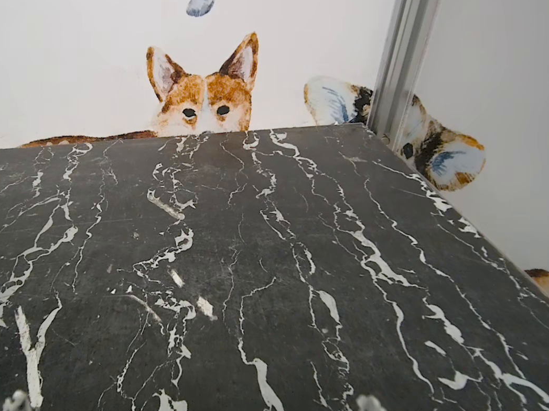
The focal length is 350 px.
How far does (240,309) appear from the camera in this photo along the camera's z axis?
25.0 centimetres

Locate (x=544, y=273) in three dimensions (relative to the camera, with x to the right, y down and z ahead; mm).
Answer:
(203, 50, 326)

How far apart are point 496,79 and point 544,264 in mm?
152

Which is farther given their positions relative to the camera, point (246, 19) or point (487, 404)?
point (246, 19)

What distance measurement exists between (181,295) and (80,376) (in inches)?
3.32

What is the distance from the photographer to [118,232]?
11.75 inches

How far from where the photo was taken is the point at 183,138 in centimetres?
46.1

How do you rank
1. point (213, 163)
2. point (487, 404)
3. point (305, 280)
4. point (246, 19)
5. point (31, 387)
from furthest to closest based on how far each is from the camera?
point (246, 19), point (213, 163), point (305, 280), point (487, 404), point (31, 387)

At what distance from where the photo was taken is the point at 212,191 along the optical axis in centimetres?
36.2

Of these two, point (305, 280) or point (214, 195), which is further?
point (214, 195)

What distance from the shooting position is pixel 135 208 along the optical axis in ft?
1.079

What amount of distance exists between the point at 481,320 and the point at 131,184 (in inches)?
12.55

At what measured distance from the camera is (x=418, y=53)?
1.522 ft

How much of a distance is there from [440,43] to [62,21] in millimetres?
433

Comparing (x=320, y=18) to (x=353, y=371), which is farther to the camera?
(x=320, y=18)

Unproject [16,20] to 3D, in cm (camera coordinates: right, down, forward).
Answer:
(-31.4, -21.3, 37.9)

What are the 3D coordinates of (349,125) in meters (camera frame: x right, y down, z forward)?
(0.095, -0.100, 0.516)

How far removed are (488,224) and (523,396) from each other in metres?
0.174

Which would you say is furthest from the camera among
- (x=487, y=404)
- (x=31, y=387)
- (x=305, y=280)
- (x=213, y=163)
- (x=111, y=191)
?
(x=213, y=163)

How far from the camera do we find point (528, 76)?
1.101ft

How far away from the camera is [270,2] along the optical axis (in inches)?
17.90

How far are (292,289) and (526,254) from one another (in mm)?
201

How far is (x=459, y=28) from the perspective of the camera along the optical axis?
0.400m
